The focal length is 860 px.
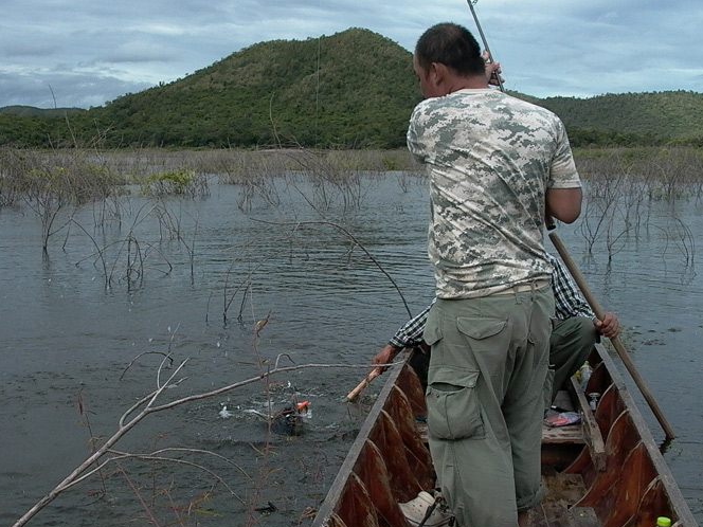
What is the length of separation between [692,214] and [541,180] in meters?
19.3

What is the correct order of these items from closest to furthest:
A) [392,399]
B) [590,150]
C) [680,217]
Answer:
1. [392,399]
2. [680,217]
3. [590,150]

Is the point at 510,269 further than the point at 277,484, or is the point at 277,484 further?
the point at 277,484

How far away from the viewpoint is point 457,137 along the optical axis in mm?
3080

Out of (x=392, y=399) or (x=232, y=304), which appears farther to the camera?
(x=232, y=304)

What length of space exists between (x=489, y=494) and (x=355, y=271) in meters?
10.3

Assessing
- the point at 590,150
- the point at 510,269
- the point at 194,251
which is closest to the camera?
the point at 510,269

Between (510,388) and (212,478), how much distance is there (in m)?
3.25

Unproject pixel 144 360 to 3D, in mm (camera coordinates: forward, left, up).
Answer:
(8670, 2110, -988)

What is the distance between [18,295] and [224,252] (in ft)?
14.1

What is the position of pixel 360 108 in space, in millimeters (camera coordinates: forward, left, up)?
(51303, -533, 9277)

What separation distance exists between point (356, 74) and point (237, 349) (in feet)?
173

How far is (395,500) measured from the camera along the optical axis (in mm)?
4295

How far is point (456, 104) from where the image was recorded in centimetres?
309

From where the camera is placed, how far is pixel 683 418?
284 inches

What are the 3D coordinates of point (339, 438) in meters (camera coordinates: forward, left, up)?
(6.59, 0.09, -1.35)

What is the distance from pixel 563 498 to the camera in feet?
15.6

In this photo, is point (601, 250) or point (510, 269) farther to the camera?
point (601, 250)

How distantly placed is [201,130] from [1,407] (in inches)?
1616

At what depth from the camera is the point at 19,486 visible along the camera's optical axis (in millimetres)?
5742

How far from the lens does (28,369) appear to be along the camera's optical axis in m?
8.21

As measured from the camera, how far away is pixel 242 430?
22.1 ft

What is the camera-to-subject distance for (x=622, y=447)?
4671 millimetres
